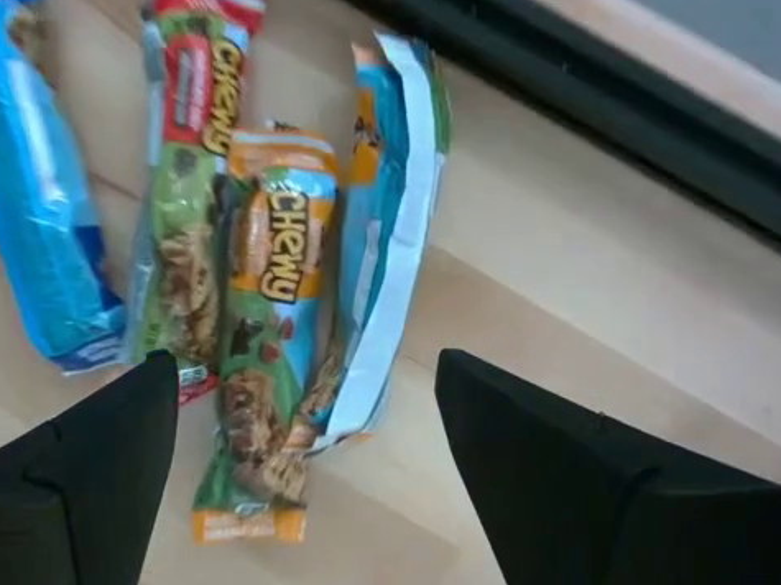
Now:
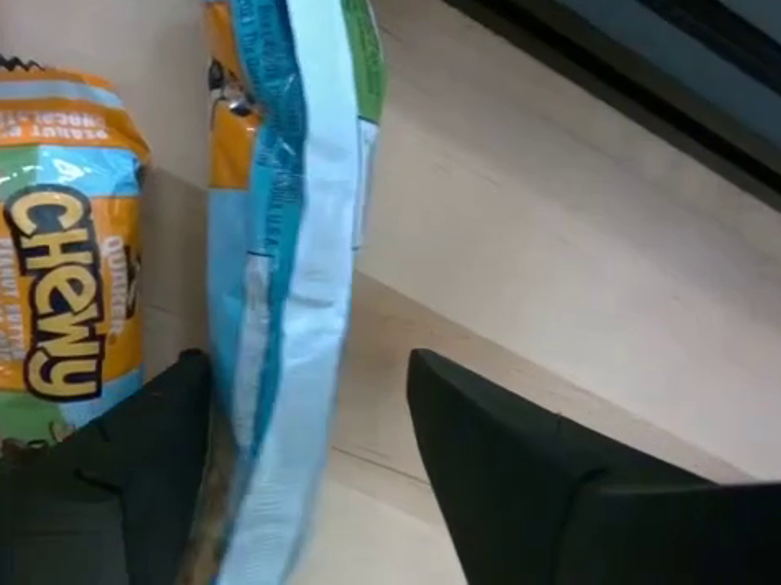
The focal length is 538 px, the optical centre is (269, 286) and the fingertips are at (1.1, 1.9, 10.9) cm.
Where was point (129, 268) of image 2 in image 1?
[322, 238]
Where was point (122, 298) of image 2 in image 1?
[316, 253]
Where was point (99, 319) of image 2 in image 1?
[302, 262]
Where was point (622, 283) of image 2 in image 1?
[611, 261]
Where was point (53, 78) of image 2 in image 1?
[300, 135]
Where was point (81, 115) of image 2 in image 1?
[311, 155]
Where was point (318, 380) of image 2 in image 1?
[404, 287]
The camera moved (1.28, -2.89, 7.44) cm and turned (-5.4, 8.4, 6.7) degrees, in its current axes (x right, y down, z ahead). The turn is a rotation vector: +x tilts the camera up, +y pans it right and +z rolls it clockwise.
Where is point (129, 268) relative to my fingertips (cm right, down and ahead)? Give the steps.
Match in image 1: (322, 238)
Lens distortion: small
Without the rotation = (322, 238) rotated by (5.4, -8.4, -6.7) degrees = (234, 185)
Parallax in x = 234 − 129 = 105 px
Pixels from centre = 234 − 269 = -35 px
Depth = (focal length × move right − pixels from centre × move ahead) ÷ parallax = (538 × 1.28 − (-35) × 7.44) ÷ 105 = (688.64 − (-260.4)) ÷ 105 = 949.04 ÷ 105 = 9.0 cm
Right of the camera = (x − centre x) × depth ÷ focal length = (129 − 269) × 9.0 ÷ 538 = -2.3 cm
Down from the camera = (y − centre y) × depth ÷ focal length = (268 − 286) × 9.0 ÷ 538 = -0.3 cm
Offset = (right, down, depth) − fingertips = (-2.3, -0.3, 9.0) − (1.1, 1.9, 10.9) = (-3.4, -2.2, -1.9) cm
Between the fingers? no
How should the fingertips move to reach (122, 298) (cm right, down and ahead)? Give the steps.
Match in image 1: (316, 253)
Lens distortion: small
Without the rotation = (316, 253) rotated by (5.4, -8.4, -6.7) degrees = (230, 201)
Parallax in x = 230 − 122 = 108 px
Pixels from centre = 230 − 269 = -39 px
Depth = (focal length × move right − pixels from centre × move ahead) ÷ parallax = (538 × 1.28 − (-39) × 7.44) ÷ 108 = (688.64 − (-290.16)) ÷ 108 = 978.8 ÷ 108 = 9.1 cm
Right of the camera = (x − centre x) × depth ÷ focal length = (122 − 269) × 9.1 ÷ 538 = -2.5 cm
Down from the camera = (y − centre y) × depth ÷ focal length = (298 − 286) × 9.1 ÷ 538 = 0.2 cm
Offset = (right, down, depth) − fingertips = (-2.5, 0.2, 9.1) − (1.1, 1.9, 10.9) = (-3.6, -1.7, -1.8) cm
Between the fingers? no
